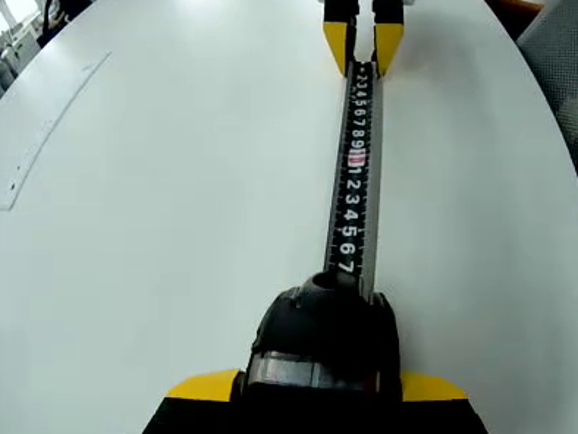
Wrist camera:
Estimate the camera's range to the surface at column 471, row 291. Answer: 15.1 centimetres
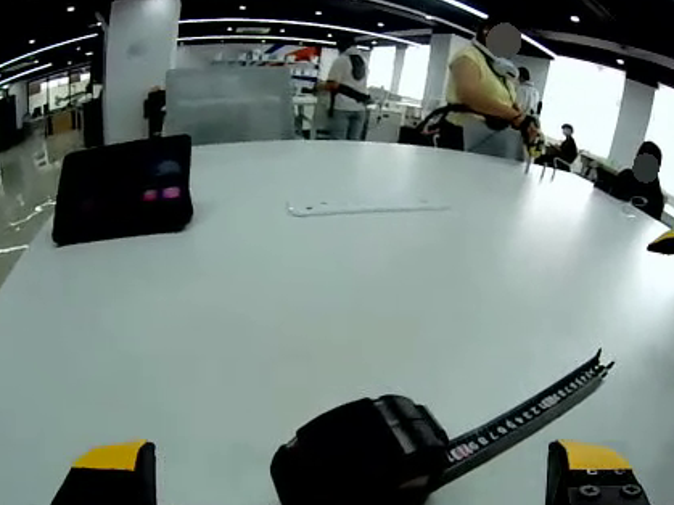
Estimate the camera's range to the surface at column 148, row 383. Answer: 22.6 centimetres
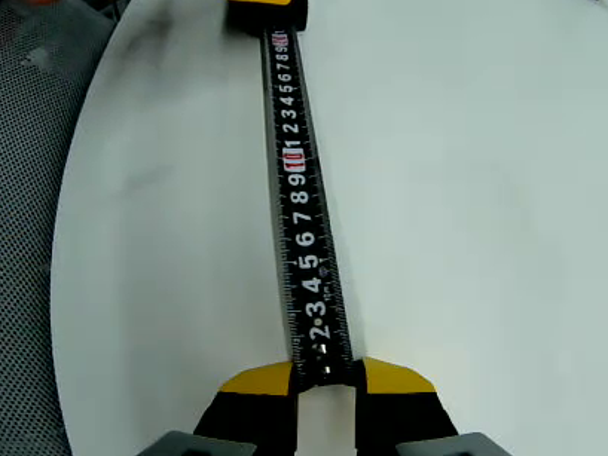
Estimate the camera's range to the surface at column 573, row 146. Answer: 14.4 centimetres
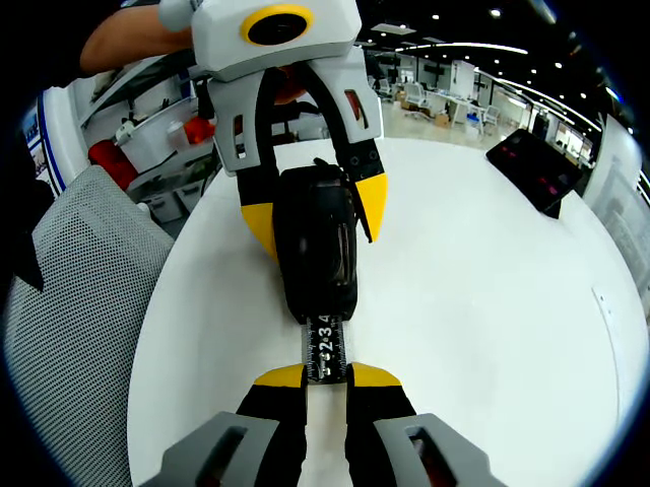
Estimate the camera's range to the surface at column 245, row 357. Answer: 13.4 centimetres
